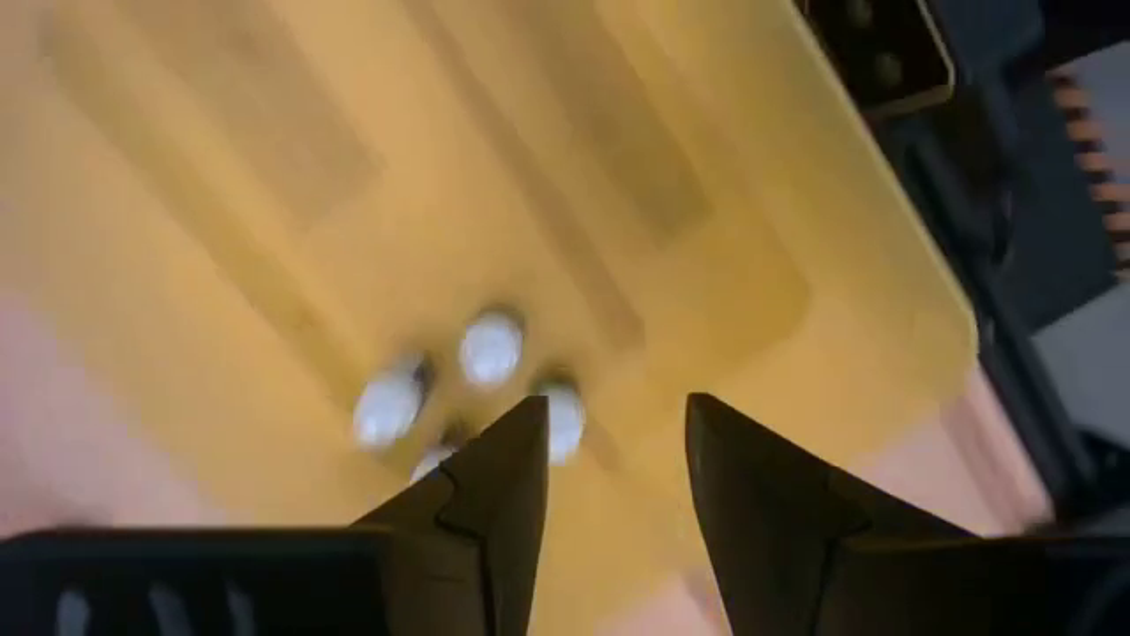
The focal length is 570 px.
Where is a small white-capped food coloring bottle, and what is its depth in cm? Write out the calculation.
Pixel: (491, 350)
Edge pixels: (459, 349), (521, 349)
Apparent span = 521 - 459 = 62 px
Actual span ≈ 1.8 cm
Distance = focal length · actual span / apparent span = 570 · 1.8 / 62 = 16.5 cm
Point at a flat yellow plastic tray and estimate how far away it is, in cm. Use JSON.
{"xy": [742, 212], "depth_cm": 19.8}
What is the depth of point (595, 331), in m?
0.20
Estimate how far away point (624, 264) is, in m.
0.20
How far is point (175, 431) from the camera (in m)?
0.21
